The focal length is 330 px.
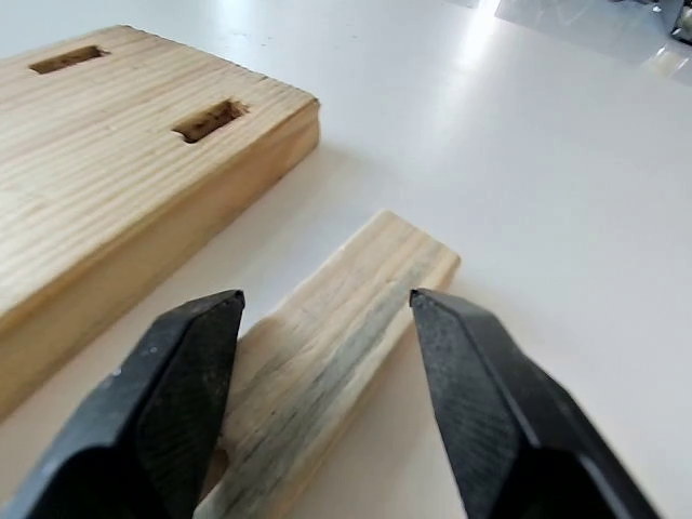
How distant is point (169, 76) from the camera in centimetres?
15.3

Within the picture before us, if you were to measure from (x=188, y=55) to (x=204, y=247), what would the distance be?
0.365ft

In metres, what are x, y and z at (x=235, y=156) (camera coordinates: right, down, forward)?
(-0.040, -0.047, 0.127)

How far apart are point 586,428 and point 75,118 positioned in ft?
0.593

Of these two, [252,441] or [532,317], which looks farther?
[532,317]

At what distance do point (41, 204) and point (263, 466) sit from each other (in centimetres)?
10.0

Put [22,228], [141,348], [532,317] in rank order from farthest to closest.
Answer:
[532,317]
[22,228]
[141,348]

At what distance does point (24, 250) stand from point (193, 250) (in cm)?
4.8

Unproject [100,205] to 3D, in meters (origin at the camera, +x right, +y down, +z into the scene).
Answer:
(-0.074, -0.022, 0.101)

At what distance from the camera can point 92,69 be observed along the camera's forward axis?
147 mm

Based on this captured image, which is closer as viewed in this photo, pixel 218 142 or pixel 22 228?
pixel 22 228

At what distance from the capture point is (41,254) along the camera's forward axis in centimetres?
8.9

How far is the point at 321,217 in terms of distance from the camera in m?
0.144

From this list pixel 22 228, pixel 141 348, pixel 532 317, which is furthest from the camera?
pixel 532 317

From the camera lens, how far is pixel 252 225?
0.138m

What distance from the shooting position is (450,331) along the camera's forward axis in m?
0.073

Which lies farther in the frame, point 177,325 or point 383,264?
point 383,264

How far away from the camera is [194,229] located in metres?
0.122

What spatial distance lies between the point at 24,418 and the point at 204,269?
6.5cm

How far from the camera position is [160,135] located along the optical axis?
0.126 m

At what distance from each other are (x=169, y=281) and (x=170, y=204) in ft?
0.089

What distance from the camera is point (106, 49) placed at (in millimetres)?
160

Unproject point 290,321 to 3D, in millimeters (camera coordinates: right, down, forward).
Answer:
(-15, 13, 98)
